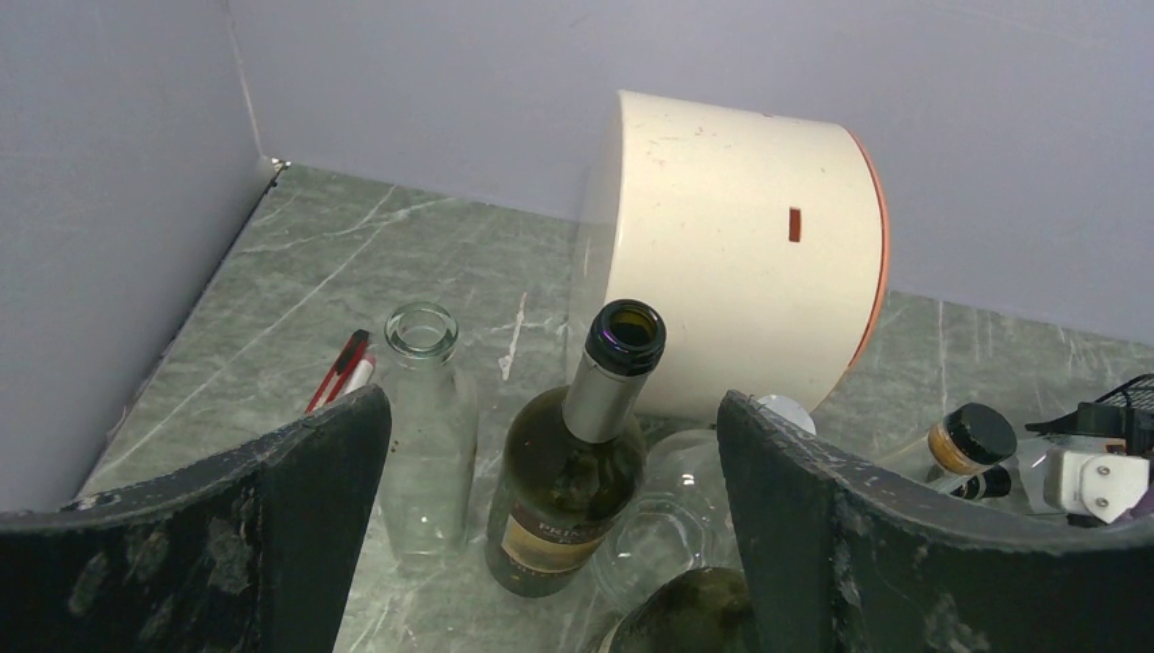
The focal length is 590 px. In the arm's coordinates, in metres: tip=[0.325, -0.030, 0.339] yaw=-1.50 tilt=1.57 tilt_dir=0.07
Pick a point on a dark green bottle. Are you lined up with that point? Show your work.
Dark green bottle: pixel (574, 445)
Spot straight below the gripper: (468, 649)
Offset right in the image: about 0.030 m
Offset up in the image: about 0.050 m
Image right, in the arm's axes = (cos(yaw), sin(yaw)) = (cos(-1.50), sin(-1.50)) = (0.071, -0.997)
Image up, in the arm's axes = (-sin(yaw), cos(yaw)) = (0.997, 0.071)
Move = offset right * image right + offset up * image up = 0.030 * (0.071, -0.997) + 0.050 * (0.997, 0.071) = (0.052, -0.026) m
Target = tip + move = (0.325, -0.030) + (0.052, -0.026) = (0.377, -0.056) m
Length of the move = sqrt(0.052^2 + (-0.026)^2) = 0.058 m
Lined up (within 0.02 m)? 0.058 >= 0.02, so no
